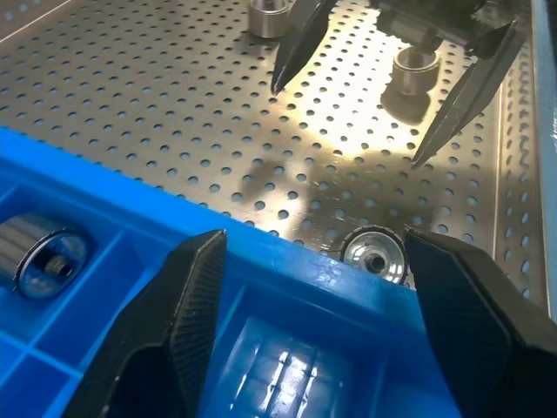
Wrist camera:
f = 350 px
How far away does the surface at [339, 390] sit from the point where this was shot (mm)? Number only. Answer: 137
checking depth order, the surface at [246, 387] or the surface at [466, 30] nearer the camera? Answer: surface at [246, 387]
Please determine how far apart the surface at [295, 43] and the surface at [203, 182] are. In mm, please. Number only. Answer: 97
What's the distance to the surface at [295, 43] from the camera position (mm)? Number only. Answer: 168
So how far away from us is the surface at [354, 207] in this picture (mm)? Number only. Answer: 208
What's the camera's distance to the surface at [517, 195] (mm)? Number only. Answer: 204
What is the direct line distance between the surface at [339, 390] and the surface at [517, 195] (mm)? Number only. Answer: 160
